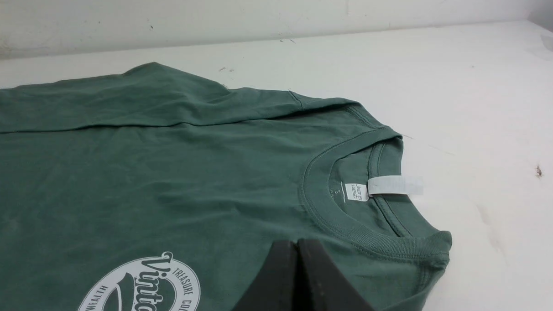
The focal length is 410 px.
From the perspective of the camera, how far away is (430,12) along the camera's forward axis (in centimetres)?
74.3

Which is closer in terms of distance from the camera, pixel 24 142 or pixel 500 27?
pixel 24 142

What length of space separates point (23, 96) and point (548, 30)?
2.888ft

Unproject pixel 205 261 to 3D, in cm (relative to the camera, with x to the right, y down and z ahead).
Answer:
(-5.4, 8.0, 31.4)

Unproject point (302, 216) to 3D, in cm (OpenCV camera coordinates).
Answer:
(2.2, 5.1, 34.7)

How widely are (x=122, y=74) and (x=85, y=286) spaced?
0.408m

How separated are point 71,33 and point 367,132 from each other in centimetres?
56.5

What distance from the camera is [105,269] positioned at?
0.314 metres

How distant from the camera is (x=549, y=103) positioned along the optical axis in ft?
1.623

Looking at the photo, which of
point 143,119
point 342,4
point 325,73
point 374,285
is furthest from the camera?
point 342,4

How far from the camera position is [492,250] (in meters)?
0.308

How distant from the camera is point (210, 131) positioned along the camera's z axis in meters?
0.477

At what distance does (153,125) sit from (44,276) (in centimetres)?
22.2

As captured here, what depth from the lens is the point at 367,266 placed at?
0.301 meters

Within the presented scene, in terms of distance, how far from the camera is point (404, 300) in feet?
0.896

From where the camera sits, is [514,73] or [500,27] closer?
[514,73]

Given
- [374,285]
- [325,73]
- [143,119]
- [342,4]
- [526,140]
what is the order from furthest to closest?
[342,4] → [325,73] → [143,119] → [526,140] → [374,285]

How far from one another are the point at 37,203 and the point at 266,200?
0.210m

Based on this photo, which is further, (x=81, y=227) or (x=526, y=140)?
(x=526, y=140)

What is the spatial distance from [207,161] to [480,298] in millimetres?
272

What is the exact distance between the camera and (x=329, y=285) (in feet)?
0.287

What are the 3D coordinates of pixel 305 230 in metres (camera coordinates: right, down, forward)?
(0.023, 0.061, 0.334)

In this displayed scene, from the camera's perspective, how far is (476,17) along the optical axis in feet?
2.476
